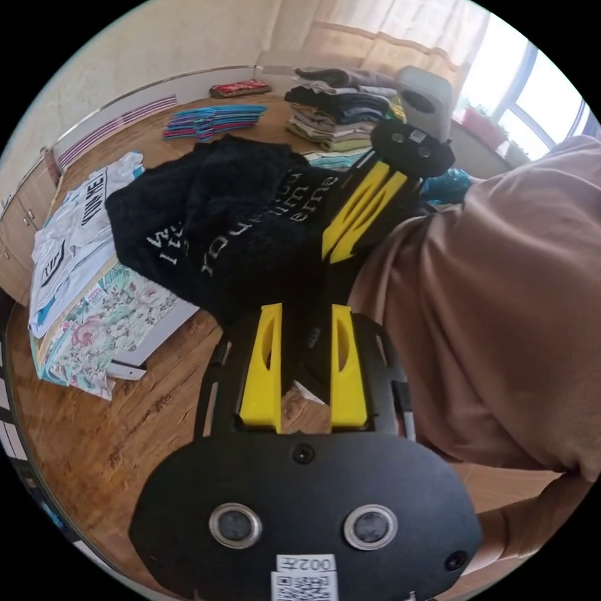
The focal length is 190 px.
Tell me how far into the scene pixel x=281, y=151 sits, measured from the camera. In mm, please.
486 millimetres
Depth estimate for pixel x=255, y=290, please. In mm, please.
248 millimetres
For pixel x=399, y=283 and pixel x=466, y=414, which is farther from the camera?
Pixel x=399, y=283
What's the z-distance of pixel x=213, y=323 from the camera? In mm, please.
881 millimetres
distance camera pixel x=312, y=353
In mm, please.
211 millimetres
